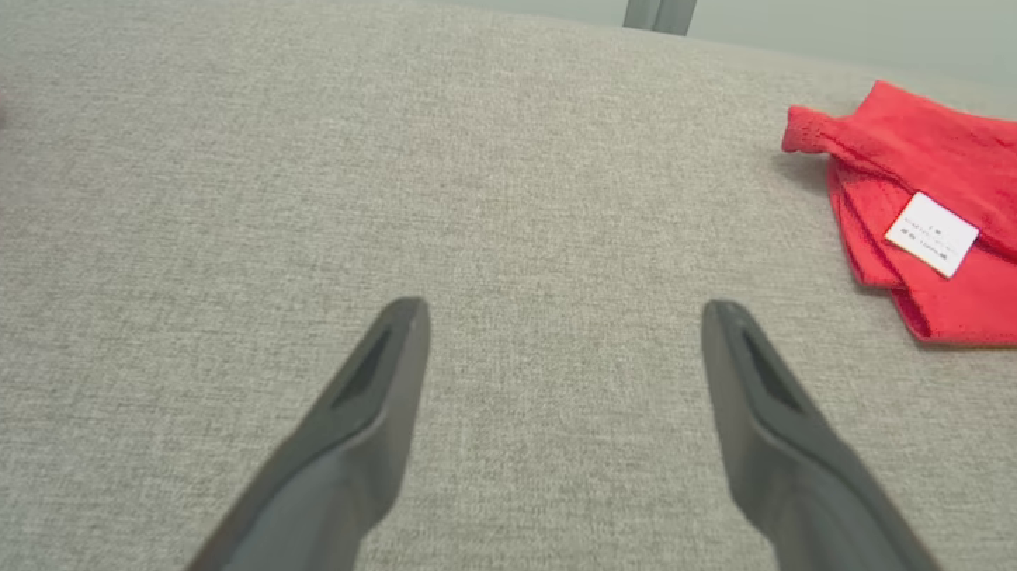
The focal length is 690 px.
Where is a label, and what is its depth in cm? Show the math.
Pixel: (932, 234)
Edges: (900, 213), (965, 255)
Apparent span = sqrt((965 - 900)^2 + (255 - 213)^2) = 77 px
Actual span: about 2.7 cm
Depth = focal length * actual span / apparent span = 690 * 2.7 / 77 = 24.2 cm
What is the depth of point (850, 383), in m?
0.208
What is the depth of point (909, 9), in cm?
72.6
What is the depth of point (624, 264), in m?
0.231
